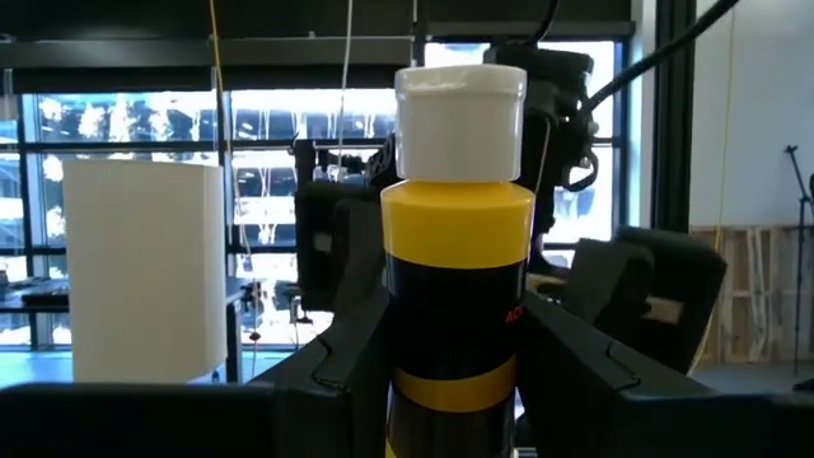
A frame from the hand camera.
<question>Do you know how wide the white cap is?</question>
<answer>About 0.024m, judging by the image.</answer>
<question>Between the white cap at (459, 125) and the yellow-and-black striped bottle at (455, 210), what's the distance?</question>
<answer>It comes to 0.016m.</answer>
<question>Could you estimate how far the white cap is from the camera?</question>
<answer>0.076m, roughly.</answer>
